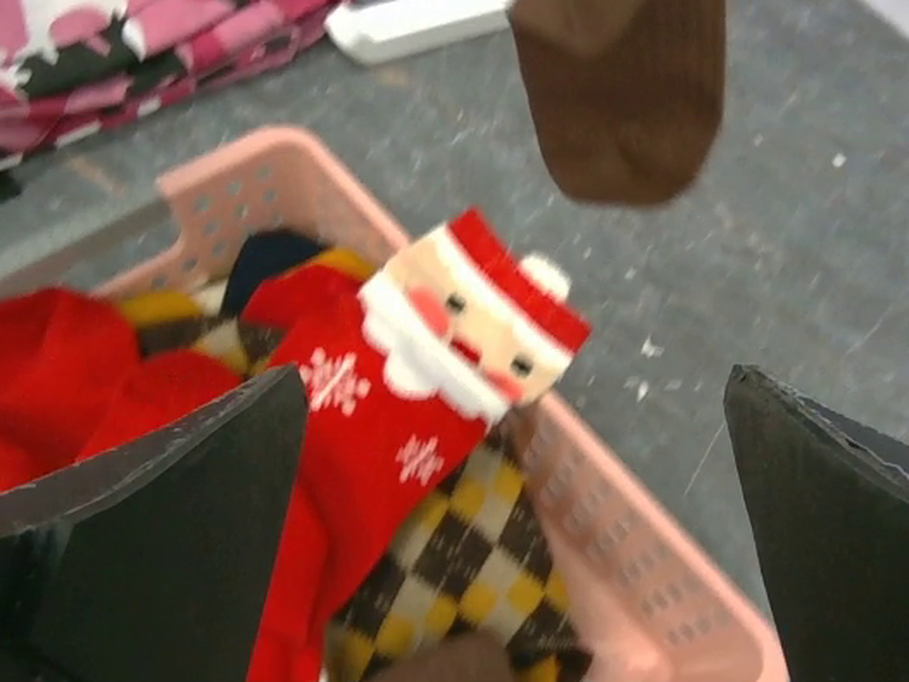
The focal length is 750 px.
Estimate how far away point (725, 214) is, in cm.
44.8
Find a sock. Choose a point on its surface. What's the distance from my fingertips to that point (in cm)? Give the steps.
Where the fingertips would meet: pixel (514, 380), depth ≈ 15.0 cm
Sock: pixel (614, 16), depth ≈ 21.0 cm
Ahead = object depth − fingertip depth = 21.0 − 15.0 = 6.0 cm
Right of the fingertips ≈ 2.8 cm
Down from the fingertips ≈ -9.6 cm
Total distance = √(ahead² + right² + down²) = √(6.0² + 2.8² + (-9.6)²) = 11.7 cm
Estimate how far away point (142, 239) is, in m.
0.355
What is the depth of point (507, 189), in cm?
43.3
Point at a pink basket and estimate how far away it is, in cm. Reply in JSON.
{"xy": [685, 646], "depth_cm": 28.9}
